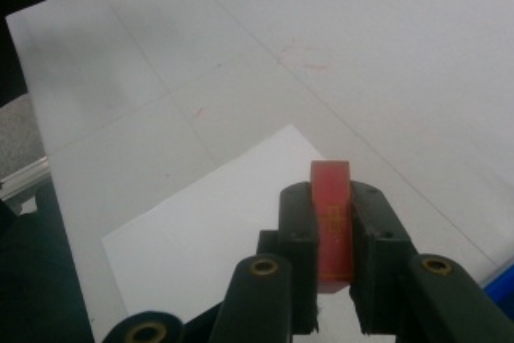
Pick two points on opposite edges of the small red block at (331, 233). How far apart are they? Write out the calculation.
True size ≈ 3.8 cm
Edges: (330, 160), (333, 292)
Size in pixels = √((333 - 330)² + (292 - 160)²) = 132 px
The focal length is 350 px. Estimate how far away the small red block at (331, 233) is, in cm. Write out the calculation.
Distance from the camera = focal length × true size / size in pixels = 350 × 3.8 / 132 = 10.1 cm
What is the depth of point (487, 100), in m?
0.241
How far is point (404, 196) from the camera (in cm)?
21.0
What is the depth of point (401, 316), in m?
0.075
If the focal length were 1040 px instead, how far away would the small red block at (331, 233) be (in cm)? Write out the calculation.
Distance from the camera = focal length × true size / size in pixels = 1040 × 3.8 / 132 = 29.9 cm
